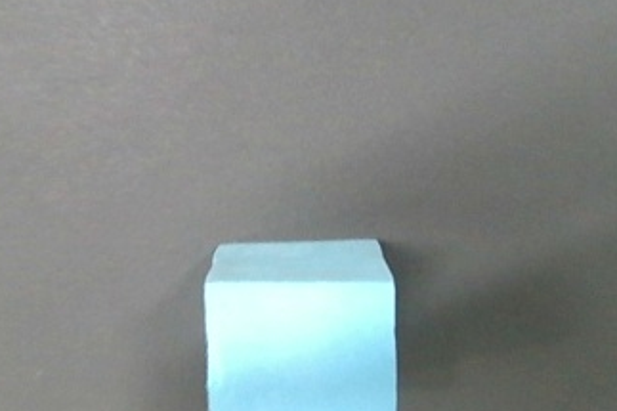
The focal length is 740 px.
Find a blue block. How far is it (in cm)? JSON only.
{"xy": [302, 348], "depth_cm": 22.6}
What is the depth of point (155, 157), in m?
0.28
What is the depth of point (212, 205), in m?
0.28
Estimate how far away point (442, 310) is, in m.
0.28
